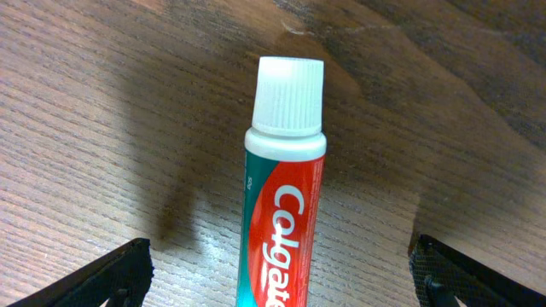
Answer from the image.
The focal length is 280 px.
lateral and vertical fingertip move to the toothpaste tube at pixel (285, 140):
0 cm right, then 5 cm up.
